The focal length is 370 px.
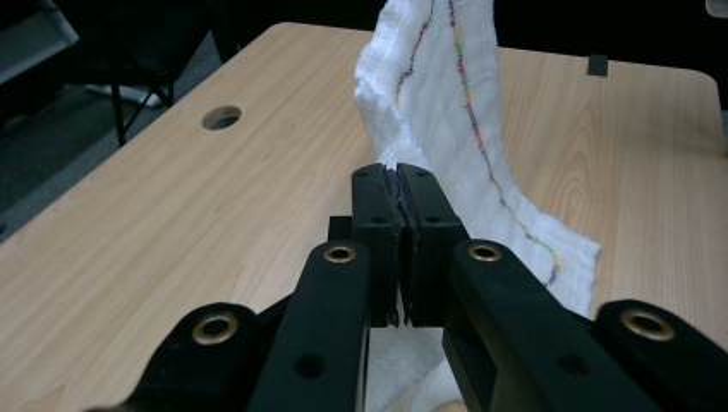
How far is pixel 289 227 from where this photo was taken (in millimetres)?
338

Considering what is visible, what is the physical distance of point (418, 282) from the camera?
0.088m

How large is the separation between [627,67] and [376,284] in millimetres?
506

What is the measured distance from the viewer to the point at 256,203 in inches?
14.27

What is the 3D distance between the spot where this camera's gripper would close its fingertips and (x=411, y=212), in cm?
1.8

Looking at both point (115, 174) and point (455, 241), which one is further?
point (115, 174)

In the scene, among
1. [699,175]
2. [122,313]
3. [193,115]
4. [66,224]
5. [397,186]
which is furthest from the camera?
[193,115]

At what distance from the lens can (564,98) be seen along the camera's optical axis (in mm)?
415

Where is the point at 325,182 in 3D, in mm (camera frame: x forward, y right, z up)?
(371, -39, 23)

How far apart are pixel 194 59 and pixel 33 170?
0.838 meters

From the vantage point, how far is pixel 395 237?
0.093 metres

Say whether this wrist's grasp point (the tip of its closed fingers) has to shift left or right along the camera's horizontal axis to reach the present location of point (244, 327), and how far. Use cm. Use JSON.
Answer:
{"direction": "left", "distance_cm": 2.9}

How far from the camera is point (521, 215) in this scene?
29.4 centimetres

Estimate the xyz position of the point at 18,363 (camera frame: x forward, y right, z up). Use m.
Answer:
(0.282, -0.263, -0.119)

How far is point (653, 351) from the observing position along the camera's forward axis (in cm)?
5.4

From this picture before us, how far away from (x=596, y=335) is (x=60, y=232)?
1.492ft

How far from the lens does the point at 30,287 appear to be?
0.326 metres

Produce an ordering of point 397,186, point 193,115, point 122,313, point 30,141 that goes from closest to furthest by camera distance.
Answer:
1. point 397,186
2. point 122,313
3. point 193,115
4. point 30,141

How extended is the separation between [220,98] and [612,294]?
478mm

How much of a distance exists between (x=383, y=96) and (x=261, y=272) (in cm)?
22.4

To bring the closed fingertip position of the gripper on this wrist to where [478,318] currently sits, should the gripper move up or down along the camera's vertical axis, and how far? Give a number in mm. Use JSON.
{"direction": "down", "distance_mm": 18}

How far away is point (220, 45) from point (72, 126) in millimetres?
907

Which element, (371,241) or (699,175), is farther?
(699,175)

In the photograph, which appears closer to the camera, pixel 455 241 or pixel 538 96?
pixel 455 241

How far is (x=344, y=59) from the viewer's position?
20.53 inches

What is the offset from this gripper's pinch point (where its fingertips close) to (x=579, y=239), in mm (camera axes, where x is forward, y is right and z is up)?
(178, 158, -24)

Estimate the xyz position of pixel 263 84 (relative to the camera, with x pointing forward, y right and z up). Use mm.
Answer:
(502, -136, 164)
